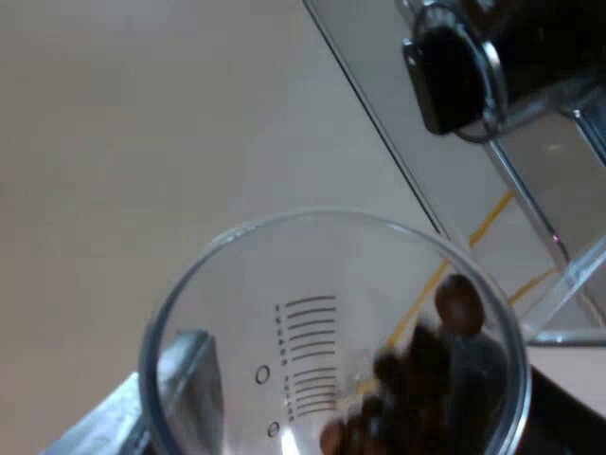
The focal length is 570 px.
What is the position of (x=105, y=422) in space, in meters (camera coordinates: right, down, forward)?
(-0.029, 0.025, 0.081)

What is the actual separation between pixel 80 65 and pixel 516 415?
412 mm

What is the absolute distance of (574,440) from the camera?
7.2cm

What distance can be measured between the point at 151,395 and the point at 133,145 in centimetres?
37.4

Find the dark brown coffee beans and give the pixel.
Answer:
[417,379]

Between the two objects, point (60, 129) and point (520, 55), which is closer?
point (520, 55)

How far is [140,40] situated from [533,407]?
0.422 metres

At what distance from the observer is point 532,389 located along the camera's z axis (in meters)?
0.087

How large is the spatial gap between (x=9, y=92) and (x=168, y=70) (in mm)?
111

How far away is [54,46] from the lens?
1.325 feet

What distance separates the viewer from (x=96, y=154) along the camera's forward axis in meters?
0.420

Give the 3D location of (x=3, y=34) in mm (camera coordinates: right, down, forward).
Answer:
(-207, -139, 388)

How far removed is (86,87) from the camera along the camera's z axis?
41.5 centimetres

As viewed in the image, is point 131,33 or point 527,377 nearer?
point 527,377

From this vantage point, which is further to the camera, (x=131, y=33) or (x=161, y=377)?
(x=131, y=33)

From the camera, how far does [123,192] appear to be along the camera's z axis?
0.431 m

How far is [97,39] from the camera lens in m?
0.417

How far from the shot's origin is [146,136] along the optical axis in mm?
437
